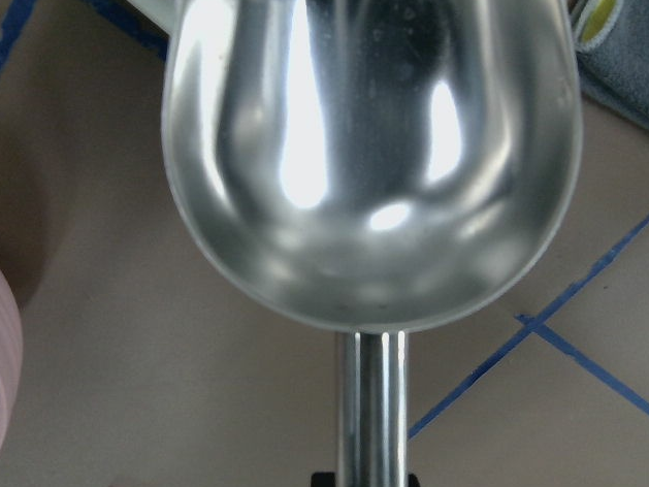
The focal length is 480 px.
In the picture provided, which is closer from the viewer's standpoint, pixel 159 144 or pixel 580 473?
pixel 159 144

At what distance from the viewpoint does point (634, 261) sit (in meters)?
0.363

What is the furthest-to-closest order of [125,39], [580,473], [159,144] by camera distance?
[580,473], [159,144], [125,39]

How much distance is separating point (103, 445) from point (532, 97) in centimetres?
40.0

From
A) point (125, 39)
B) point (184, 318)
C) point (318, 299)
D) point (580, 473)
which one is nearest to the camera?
point (318, 299)

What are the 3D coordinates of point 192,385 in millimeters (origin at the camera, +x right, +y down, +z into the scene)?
(-101, 109, 365)

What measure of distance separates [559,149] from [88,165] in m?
0.251

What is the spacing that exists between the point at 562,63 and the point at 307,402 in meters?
0.328

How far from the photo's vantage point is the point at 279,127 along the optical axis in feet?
0.391

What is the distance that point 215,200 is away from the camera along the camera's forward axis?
123 millimetres

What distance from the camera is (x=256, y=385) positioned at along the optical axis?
37.4 cm

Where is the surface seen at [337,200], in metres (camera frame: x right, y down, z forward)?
(0.003, -0.011, 0.119)

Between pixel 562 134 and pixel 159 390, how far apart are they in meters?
0.334

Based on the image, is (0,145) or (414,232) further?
(0,145)

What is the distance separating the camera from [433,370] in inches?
15.41

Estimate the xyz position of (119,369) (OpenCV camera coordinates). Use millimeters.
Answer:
(-150, 93, 349)

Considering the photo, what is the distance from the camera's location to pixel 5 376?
0.767 ft

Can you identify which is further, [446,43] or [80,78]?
[80,78]

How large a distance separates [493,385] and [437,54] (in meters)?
0.353

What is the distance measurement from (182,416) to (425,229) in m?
0.325

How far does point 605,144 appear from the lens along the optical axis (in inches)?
12.36

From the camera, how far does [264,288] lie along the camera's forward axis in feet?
0.394

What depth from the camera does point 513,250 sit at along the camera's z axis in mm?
123
